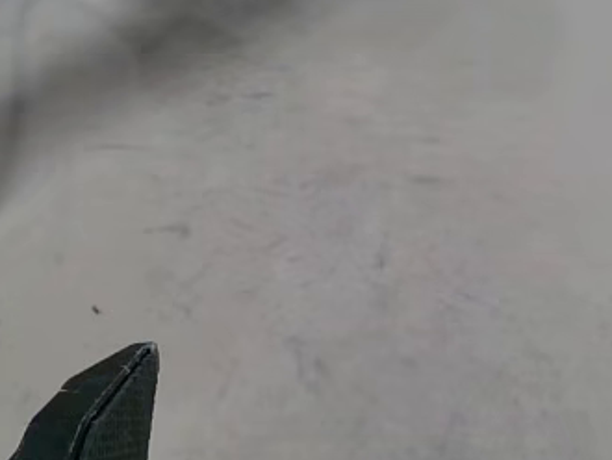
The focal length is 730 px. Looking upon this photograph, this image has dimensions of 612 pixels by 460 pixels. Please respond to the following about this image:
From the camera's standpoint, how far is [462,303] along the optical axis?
0.751 ft

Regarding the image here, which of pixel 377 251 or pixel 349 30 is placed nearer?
pixel 377 251

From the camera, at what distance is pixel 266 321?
9.10 inches

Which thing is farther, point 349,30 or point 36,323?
point 349,30

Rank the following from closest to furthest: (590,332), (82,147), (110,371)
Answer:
(110,371)
(590,332)
(82,147)

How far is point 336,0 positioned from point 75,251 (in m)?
0.175

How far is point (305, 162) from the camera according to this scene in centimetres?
27.8

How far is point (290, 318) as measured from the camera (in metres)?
0.231

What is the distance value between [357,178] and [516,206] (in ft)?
0.188

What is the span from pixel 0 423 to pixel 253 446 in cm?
7.6

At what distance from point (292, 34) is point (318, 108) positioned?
5.4 cm

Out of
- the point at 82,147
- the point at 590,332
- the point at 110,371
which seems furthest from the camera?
the point at 82,147

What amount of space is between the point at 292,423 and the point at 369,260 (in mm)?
63

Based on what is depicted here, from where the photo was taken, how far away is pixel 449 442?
19.9 cm

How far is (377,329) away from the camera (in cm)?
22.6

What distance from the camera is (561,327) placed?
21.9 cm

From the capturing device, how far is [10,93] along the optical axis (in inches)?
12.77

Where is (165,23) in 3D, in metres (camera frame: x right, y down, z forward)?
(-0.065, -0.097, 0.350)

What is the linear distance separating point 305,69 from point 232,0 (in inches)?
2.65

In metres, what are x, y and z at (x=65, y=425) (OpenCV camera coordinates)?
(-0.026, 0.021, 0.078)

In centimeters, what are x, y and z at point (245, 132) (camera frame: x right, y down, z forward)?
(-2.3, -3.8, 29.3)

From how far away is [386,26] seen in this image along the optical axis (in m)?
0.332

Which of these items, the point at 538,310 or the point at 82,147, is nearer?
the point at 538,310
